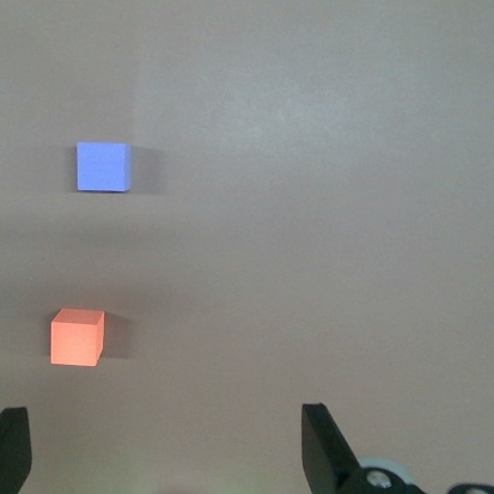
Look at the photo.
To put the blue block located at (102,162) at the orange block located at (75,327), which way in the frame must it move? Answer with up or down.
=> down
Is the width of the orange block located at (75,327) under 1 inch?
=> no
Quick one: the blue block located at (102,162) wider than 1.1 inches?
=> yes
